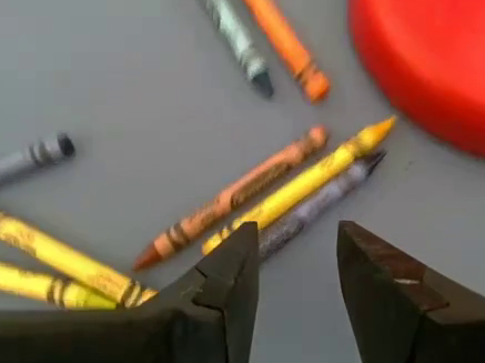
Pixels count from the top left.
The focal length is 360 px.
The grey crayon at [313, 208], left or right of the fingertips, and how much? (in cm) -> right: 0.7 centimetres
